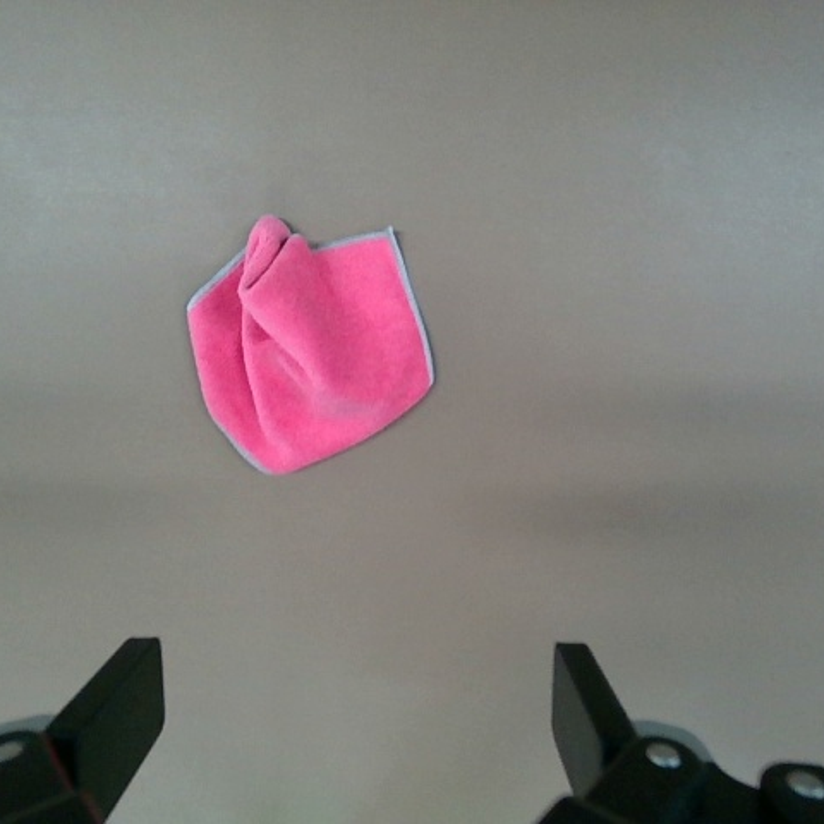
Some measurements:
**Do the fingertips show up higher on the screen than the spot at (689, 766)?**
Yes.

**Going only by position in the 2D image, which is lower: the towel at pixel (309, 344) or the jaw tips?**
The jaw tips are lower in the 2D image.

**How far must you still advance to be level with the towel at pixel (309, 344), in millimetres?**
About 314 mm along the axis.

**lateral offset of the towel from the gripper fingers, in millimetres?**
Roughly 55 mm left for the towel.

